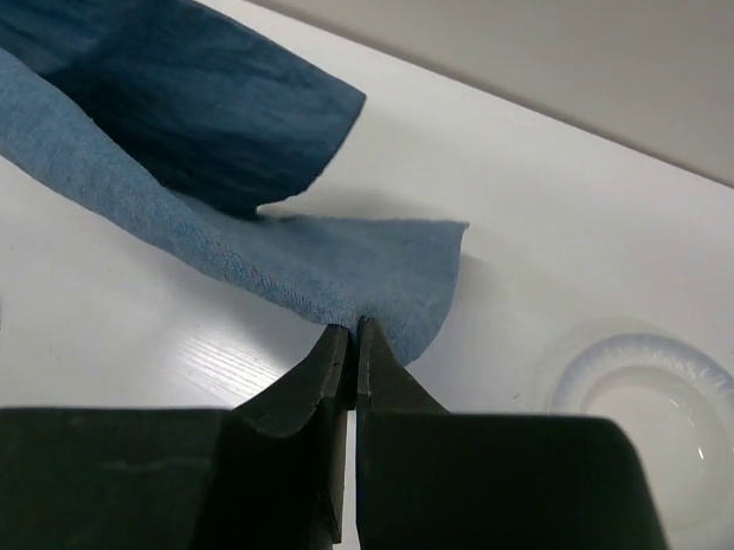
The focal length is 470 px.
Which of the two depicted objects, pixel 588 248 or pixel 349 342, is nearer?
pixel 349 342

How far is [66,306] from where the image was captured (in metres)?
0.499

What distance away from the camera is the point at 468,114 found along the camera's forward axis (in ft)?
1.935

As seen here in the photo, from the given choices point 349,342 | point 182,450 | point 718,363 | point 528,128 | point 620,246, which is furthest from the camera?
point 528,128

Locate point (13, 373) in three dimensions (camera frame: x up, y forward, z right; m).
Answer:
(-0.100, 0.475, -0.359)

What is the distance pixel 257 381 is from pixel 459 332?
8.42 inches

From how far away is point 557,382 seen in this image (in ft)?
1.553

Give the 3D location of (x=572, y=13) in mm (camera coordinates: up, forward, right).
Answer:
(265, 458, 208)

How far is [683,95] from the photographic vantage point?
480 mm

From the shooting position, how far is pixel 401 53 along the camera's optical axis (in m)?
0.619

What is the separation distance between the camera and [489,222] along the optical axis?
21.16 inches

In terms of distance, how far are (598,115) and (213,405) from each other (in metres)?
0.551

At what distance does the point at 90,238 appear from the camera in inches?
20.76

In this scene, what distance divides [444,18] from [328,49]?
169 millimetres

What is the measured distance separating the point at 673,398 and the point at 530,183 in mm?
277

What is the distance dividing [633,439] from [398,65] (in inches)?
20.56

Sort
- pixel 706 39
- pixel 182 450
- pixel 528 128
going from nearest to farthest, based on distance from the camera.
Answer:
1. pixel 182 450
2. pixel 706 39
3. pixel 528 128

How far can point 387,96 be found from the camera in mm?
598

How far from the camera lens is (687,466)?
442 mm

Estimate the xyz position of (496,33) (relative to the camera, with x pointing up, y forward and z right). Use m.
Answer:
(0.277, 0.521, 0.148)

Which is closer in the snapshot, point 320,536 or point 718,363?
point 320,536

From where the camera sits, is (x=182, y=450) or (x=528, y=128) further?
(x=528, y=128)

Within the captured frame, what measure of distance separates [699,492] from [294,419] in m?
0.521
